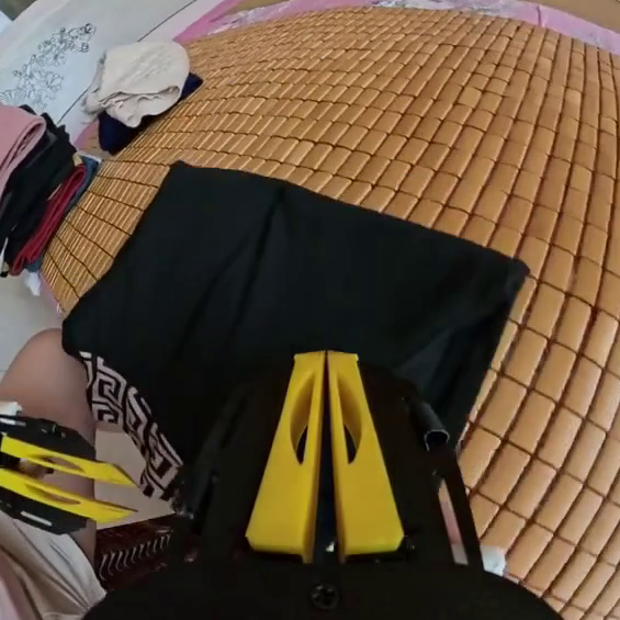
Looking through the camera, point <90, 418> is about 40 centimeters away.
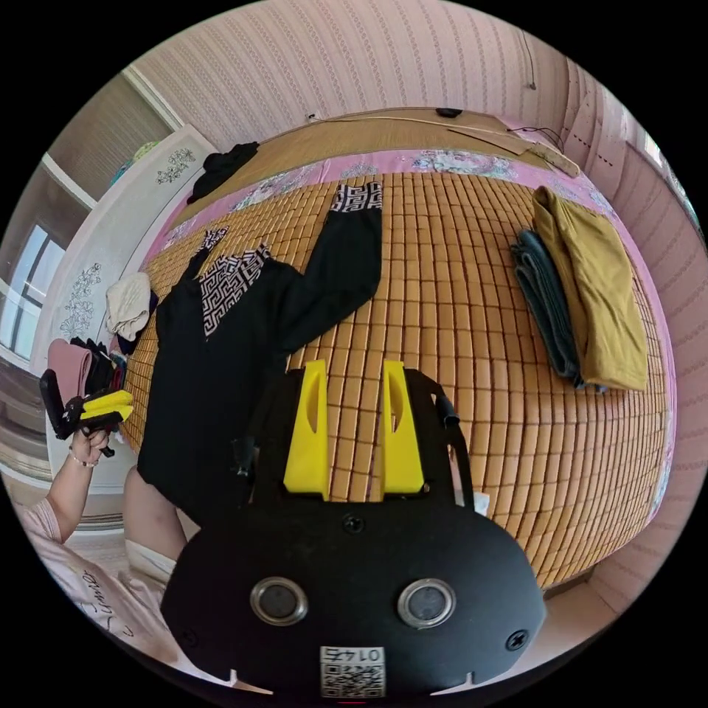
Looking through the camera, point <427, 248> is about 32 centimeters away.
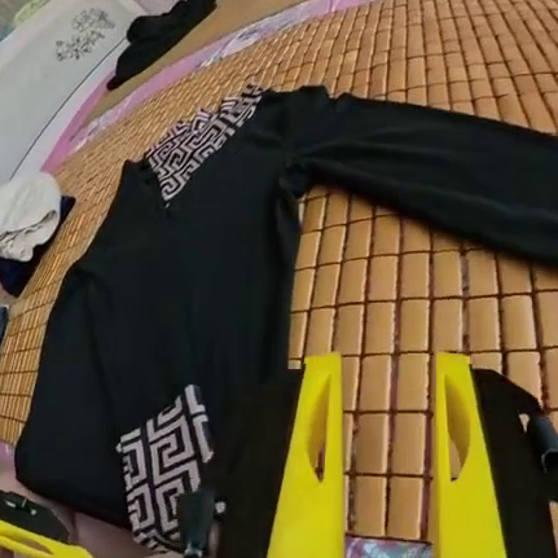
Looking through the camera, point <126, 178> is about 62 centimeters away.
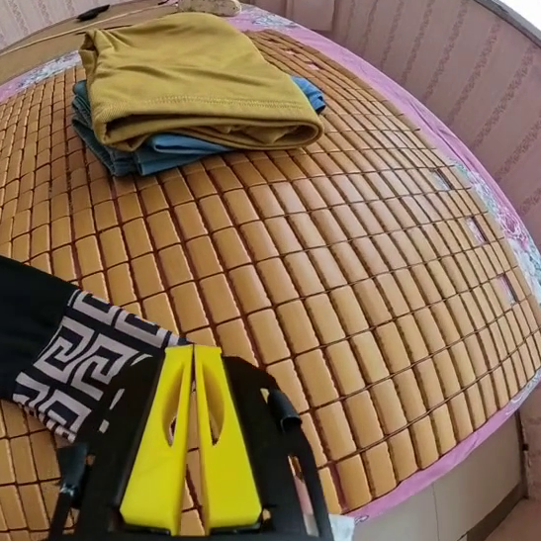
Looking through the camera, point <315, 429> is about 19 centimeters away.
